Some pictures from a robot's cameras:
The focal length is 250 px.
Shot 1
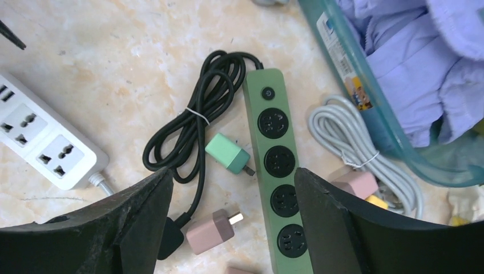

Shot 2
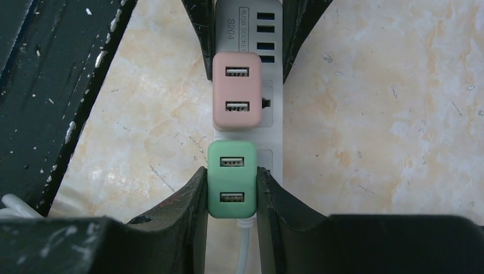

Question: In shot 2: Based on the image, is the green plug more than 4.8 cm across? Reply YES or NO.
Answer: NO

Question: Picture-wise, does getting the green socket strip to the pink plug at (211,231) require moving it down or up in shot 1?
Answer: down

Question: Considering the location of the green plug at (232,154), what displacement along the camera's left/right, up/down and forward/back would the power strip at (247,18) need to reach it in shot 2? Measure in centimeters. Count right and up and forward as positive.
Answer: (-0.9, -9.3, -4.8)

